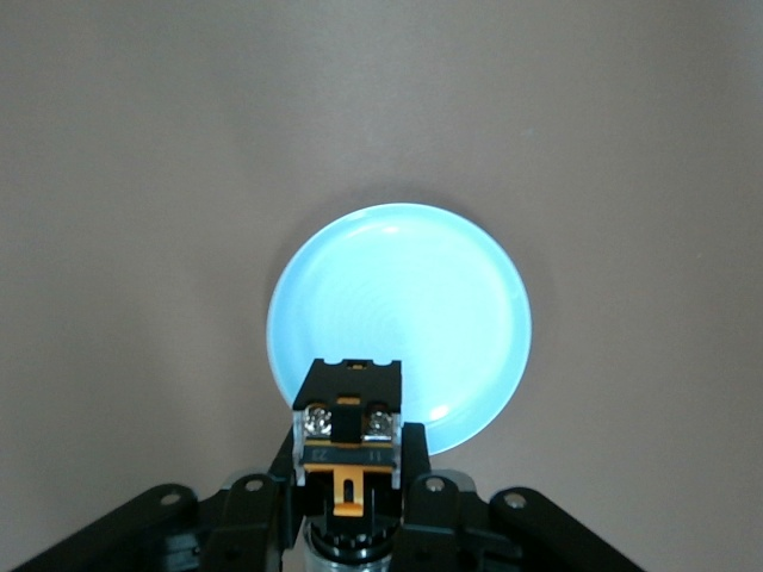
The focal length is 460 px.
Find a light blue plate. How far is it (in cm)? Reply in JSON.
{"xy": [407, 283], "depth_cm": 33.9}
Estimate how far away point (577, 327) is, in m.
0.358
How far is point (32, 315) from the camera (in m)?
0.333
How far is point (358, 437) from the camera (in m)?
0.120
